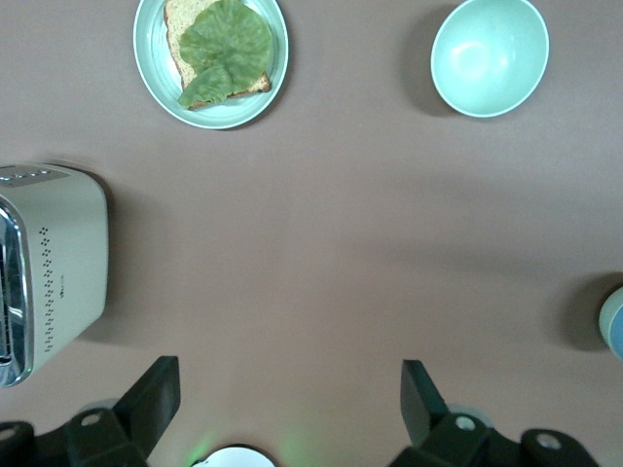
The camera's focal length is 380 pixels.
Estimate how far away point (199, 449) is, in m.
0.699
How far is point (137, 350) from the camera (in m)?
0.641
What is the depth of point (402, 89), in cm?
50.5
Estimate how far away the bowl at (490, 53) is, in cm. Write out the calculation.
Physical size: about 13.3 cm
Edges: (431, 58), (547, 58)
Apparent size = 547 - 431 = 116 px
Depth = focal length * physical size / apparent size = 380 * 13.3 / 116 = 43.6 cm
